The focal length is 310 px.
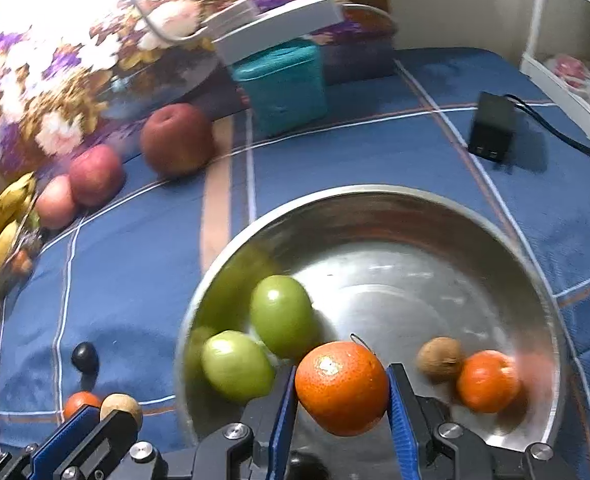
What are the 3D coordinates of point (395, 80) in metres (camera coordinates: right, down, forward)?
(0.111, -0.194, 0.326)

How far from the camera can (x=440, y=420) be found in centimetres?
7.1

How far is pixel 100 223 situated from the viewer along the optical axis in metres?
0.310

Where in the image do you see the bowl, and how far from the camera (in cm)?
[441, 207], 18.3 cm

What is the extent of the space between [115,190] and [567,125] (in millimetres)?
532

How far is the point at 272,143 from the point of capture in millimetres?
298

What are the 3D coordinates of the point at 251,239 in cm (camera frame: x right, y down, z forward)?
(-2.8, -0.1, 20.4)

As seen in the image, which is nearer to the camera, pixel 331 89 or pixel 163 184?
pixel 163 184

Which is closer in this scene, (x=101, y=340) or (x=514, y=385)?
(x=514, y=385)

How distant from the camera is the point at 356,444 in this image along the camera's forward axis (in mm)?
148

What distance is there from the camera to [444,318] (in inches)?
6.88

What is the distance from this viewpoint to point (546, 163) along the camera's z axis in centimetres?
22.1

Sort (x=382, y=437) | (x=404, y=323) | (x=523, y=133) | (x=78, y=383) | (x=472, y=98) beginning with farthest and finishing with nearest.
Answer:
(x=472, y=98), (x=523, y=133), (x=78, y=383), (x=404, y=323), (x=382, y=437)

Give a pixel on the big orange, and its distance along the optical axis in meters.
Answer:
(342, 387), 0.088 meters

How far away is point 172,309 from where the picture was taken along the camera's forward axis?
8.74 inches

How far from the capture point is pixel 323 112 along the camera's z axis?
301 millimetres

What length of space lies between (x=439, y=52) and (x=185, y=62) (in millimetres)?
335

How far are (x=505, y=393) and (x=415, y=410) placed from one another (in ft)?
0.291

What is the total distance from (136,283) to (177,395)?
0.124m
